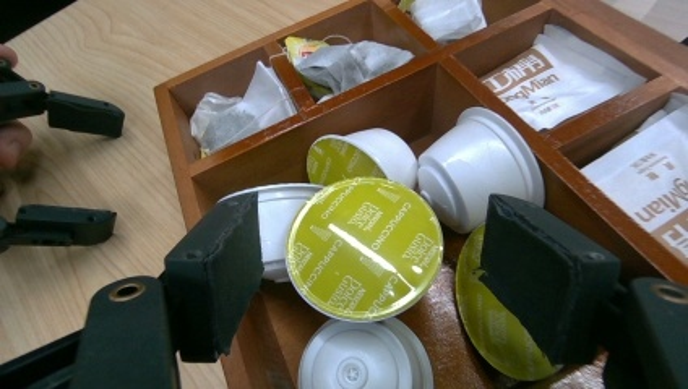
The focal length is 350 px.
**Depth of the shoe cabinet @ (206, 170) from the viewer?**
I can't tell, because I don't see any shoe cabinet.

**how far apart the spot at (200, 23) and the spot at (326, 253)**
Close to 27.3 cm.

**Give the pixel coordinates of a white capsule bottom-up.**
(362, 365)

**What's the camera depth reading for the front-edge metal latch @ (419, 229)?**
No front-edge metal latch in view, so I can't say.

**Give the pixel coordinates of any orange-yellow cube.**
I can't see the orange-yellow cube here.

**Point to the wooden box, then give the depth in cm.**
(245, 172), 15.6 cm

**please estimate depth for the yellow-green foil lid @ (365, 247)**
The camera is 11.7 cm from the yellow-green foil lid @ (365, 247).

